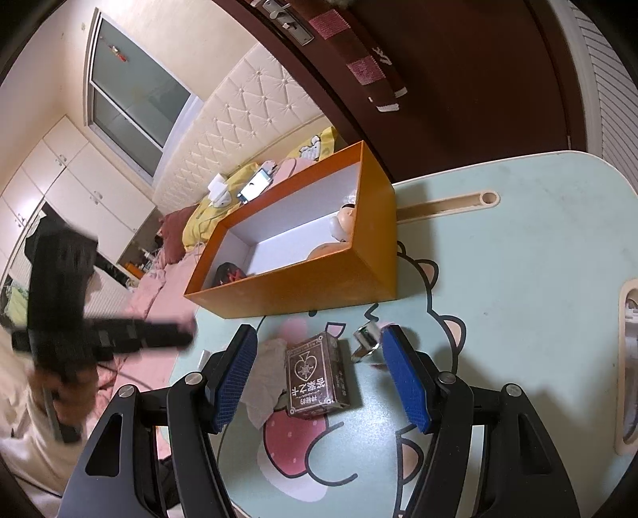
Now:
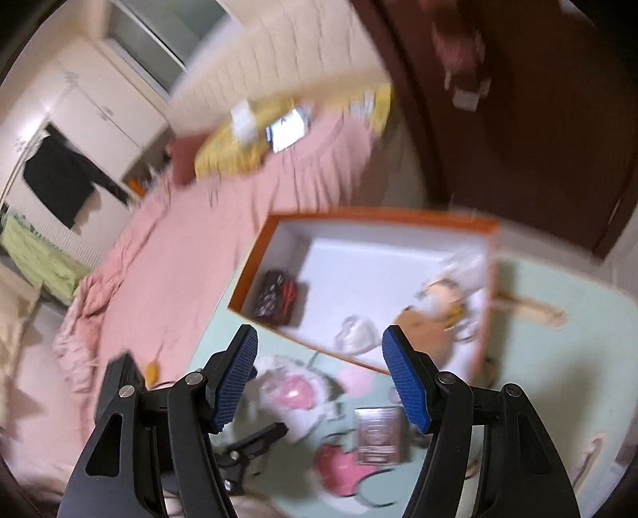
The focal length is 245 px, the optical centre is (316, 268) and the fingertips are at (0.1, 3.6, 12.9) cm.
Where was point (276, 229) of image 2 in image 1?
[225, 234]
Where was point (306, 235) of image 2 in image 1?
[253, 239]
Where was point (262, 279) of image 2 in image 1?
[215, 273]
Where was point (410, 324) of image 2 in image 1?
[319, 249]
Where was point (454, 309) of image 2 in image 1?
[351, 223]
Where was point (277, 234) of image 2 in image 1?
[227, 238]
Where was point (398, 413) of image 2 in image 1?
[323, 339]
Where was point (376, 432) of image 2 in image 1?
[304, 365]
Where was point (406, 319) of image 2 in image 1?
[317, 248]
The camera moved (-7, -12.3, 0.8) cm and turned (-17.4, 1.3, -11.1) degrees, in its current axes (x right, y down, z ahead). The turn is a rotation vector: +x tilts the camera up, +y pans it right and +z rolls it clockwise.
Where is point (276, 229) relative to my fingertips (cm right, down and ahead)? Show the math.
Same point in image 1: (225, 234)
Lens distortion: small
Without the rotation = (225, 234) rotated by (17.4, -1.3, 11.1) degrees = (225, 131)
Parallax in y = 131 − 229 = -98 px
Pixels from centre = 131 − 268 = -137 px
Depth = (focal length × move down − pixels from centre × move ahead) / parallax = (245 × (-12.3) − (-137) × 0.8) / (-98) = (-3013.5 − (-109.6)) / (-98) = -2903.9 / (-98) = 29.6 cm
Right of the camera ≈ -5.0 cm
Down from the camera ≈ -4.8 cm
Offset = (right, down, depth) − fingertips = (-5.0, -4.8, 29.6) − (0.1, 3.6, 12.9) = (-5.1, -8.4, 16.7) cm
Would closing now pinch that exact spot? no
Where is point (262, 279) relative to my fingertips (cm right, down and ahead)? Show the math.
Same point in image 1: (215, 273)
Lens distortion: small
Without the rotation = (215, 273) rotated by (17.4, -1.3, 11.1) degrees = (211, 175)
Parallax in y = 175 − 279 = -104 px
Pixels from centre = 175 − 268 = -93 px
Depth = (focal length × move down − pixels from centre × move ahead) / parallax = (245 × (-12.3) − (-93) × 0.8) / (-104) = (-3013.5 − (-74.4)) / (-104) = -2939.1 / (-104) = 28.3 cm
Right of the camera ≈ -6.4 cm
Down from the camera ≈ 1.4 cm
Offset = (right, down, depth) − fingertips = (-6.4, 1.4, 28.3) − (0.1, 3.6, 12.9) = (-6.5, -2.2, 15.4) cm
Would closing now pinch that exact spot? no
